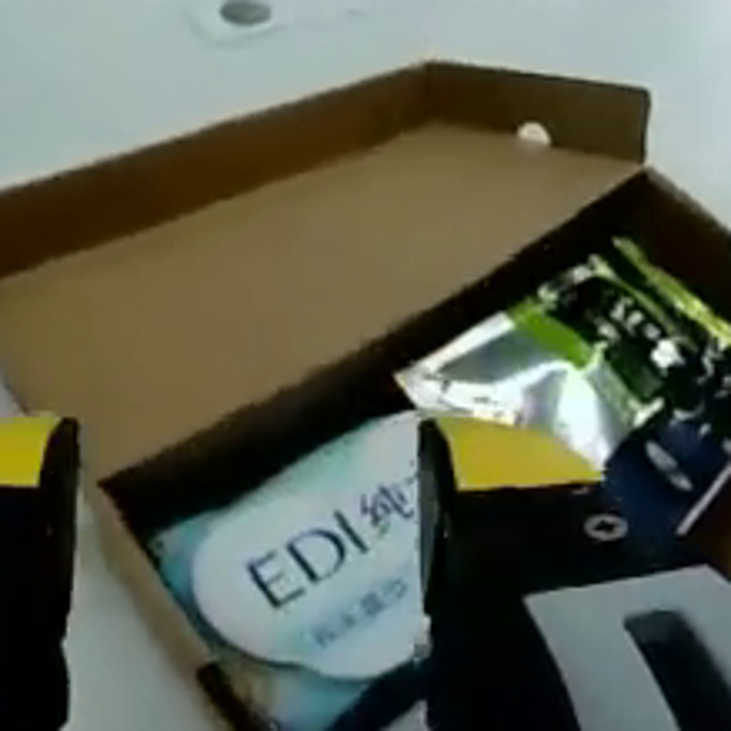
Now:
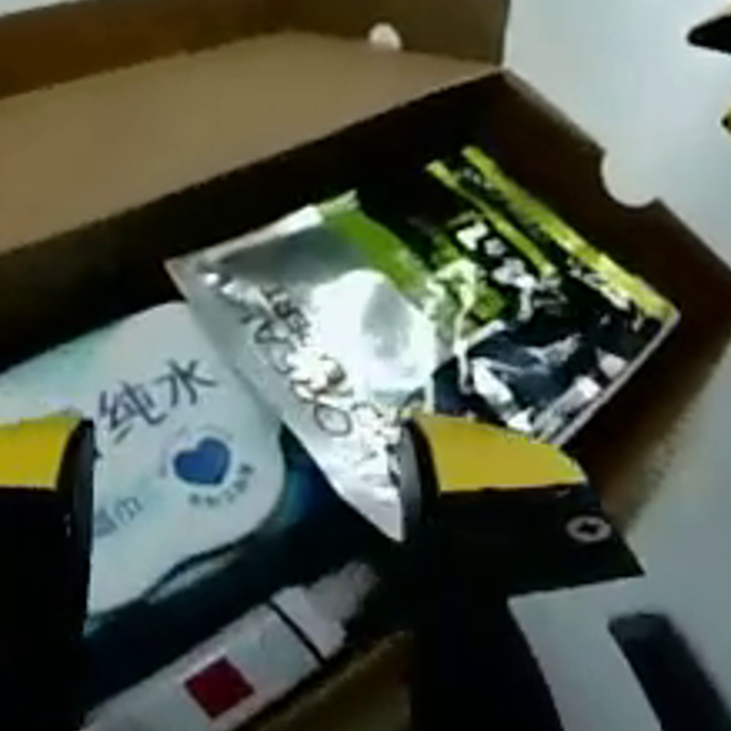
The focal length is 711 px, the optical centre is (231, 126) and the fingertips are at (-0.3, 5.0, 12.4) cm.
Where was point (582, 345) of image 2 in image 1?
[723, 412]
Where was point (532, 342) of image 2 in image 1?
[685, 414]
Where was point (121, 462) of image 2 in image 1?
[386, 552]
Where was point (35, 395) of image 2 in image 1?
[303, 497]
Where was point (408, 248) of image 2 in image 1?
[585, 341]
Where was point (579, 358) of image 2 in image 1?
[722, 424]
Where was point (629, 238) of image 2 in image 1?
out of view
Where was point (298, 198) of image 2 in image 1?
[494, 304]
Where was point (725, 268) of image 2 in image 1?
out of view
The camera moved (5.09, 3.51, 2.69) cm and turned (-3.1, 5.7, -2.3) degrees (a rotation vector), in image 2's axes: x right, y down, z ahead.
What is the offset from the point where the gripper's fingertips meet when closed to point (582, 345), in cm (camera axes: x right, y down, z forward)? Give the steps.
Same point in image 1: (723, 412)
Lens distortion: too large to triangulate
Depth by eye ≈ 21.7 cm
Right of the camera ≈ 12.2 cm
Down from the camera ≈ 7.6 cm
From the fingertips = (right, down, depth) - fingertips = (12.2, 7.6, 21.7) - (-0.3, 5.0, 12.4) = (12.5, 2.6, 9.3) cm
Would closing now pinch that exact spot? no
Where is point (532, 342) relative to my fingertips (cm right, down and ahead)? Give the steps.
Same point in image 1: (685, 414)
Lens distortion: too large to triangulate
Depth by eye ≈ 21.6 cm
Right of the camera ≈ 10.1 cm
Down from the camera ≈ 7.3 cm
From the fingertips = (right, down, depth) - fingertips = (10.1, 7.3, 21.6) - (-0.3, 5.0, 12.4) = (10.4, 2.3, 9.2) cm
Would closing now pinch that exact spot? no
